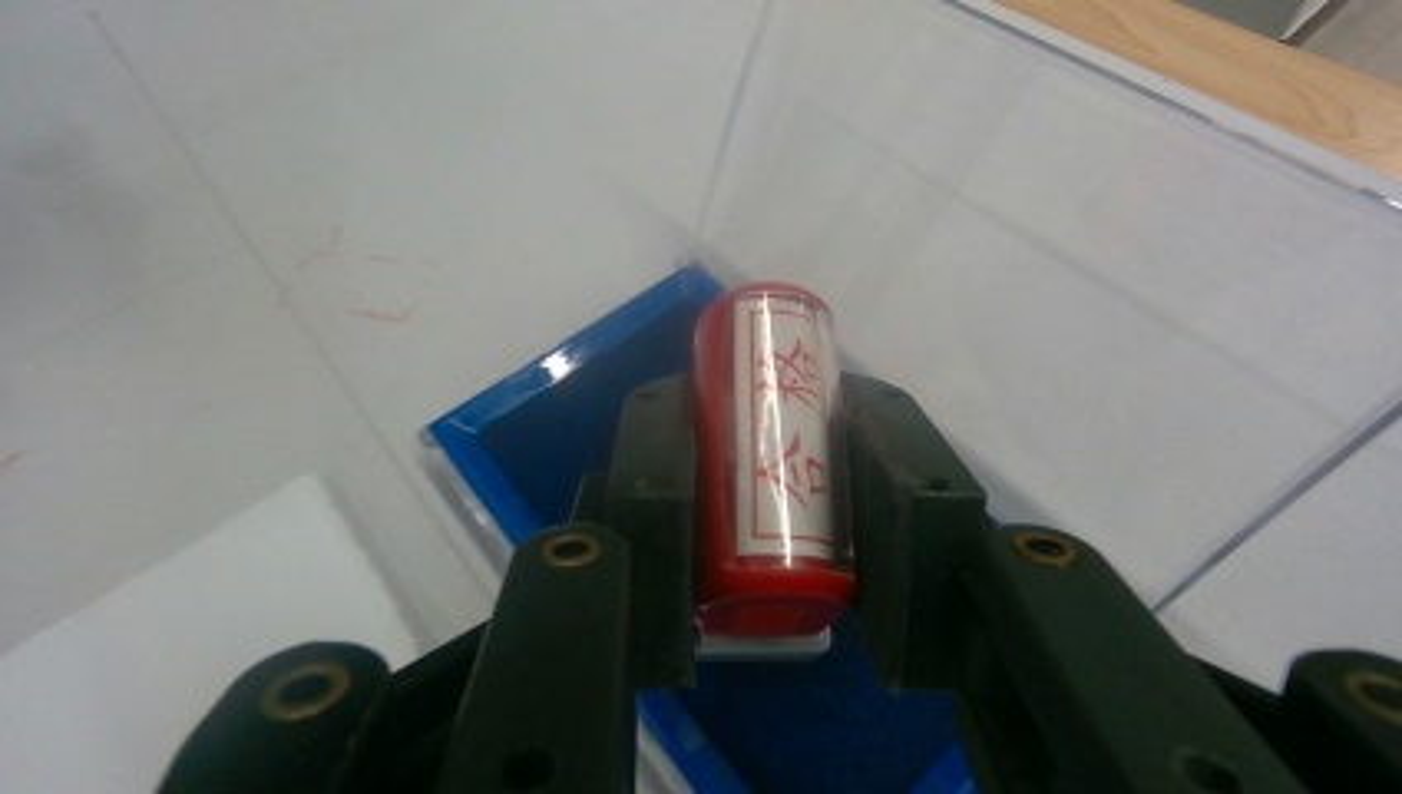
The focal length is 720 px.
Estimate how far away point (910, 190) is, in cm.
18.2
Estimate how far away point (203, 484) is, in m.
0.183
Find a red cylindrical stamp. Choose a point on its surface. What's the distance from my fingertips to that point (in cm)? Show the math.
Where the fingertips would meet: at (756, 438), depth ≈ 11.2 cm
Red cylindrical stamp: at (775, 583), depth ≈ 8.2 cm
Forward = object depth − fingertip depth = 8.2 − 11.2 = -3.0 cm
Right of the fingertips ≈ 0.0 cm
Down from the fingertips ≈ 1.5 cm
Straight-line distance = √(forward² + right² + down²) = √((-3.0)² + 0.0² + 1.5²) = 3.4 cm
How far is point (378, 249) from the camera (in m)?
0.230
